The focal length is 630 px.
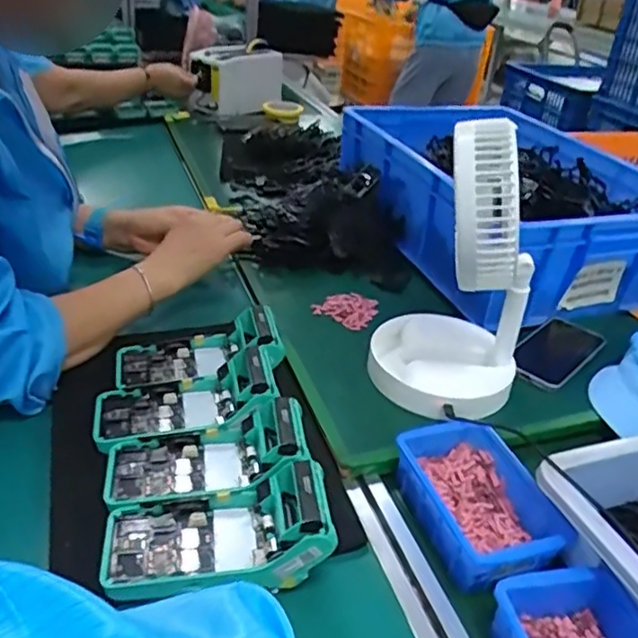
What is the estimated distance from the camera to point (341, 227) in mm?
909

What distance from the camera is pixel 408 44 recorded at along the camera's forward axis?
2.21 m

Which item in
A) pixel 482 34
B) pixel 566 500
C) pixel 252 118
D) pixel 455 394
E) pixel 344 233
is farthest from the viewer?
pixel 482 34

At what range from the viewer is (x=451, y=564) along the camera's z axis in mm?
508

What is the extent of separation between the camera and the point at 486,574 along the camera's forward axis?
19.27 inches

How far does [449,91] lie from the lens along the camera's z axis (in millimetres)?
2245

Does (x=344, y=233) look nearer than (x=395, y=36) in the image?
Yes

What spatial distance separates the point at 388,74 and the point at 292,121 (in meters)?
1.11

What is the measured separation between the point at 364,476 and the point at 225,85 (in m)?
0.96

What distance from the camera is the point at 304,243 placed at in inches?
34.86

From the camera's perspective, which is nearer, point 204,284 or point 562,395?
point 562,395

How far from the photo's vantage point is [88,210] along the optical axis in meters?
0.89

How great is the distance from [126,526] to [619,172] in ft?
2.56

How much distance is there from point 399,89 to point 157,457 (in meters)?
1.98

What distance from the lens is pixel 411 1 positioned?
2.09 m

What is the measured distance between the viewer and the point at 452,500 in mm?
564

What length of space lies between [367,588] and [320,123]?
36.00 inches

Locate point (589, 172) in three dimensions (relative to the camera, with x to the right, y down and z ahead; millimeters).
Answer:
(392, -211, 912)

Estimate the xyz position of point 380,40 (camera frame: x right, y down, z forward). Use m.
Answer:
(0.212, -0.957, 2.170)

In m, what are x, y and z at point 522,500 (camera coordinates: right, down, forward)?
(0.179, 0.160, 0.554)

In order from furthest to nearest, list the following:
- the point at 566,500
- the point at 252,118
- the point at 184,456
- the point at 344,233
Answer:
the point at 252,118 → the point at 344,233 → the point at 184,456 → the point at 566,500

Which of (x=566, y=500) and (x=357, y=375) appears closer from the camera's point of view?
(x=566, y=500)

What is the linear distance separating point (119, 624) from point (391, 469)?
40.4cm
